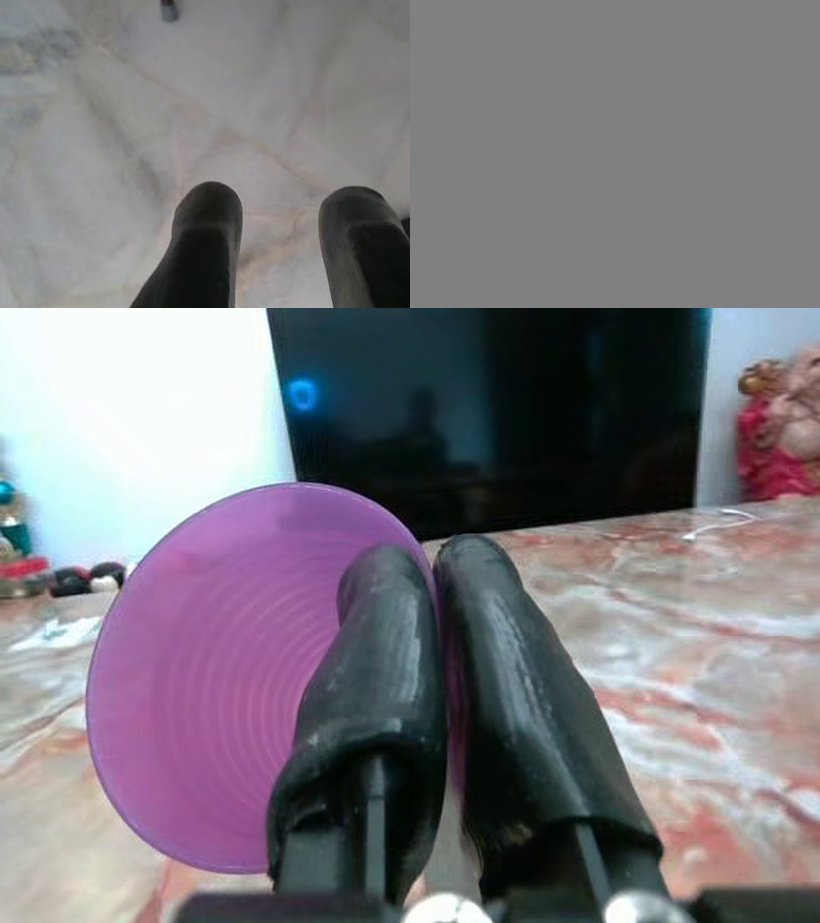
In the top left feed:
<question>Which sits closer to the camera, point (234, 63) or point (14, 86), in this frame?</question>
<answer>point (234, 63)</answer>
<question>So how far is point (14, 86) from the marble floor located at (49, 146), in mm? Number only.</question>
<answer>125</answer>
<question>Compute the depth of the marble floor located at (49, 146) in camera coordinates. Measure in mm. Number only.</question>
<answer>722</answer>
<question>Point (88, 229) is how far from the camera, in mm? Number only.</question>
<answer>692</answer>
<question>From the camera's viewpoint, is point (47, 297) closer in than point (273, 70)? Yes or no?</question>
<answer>No.</answer>
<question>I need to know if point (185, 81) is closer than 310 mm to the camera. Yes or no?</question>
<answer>No.</answer>
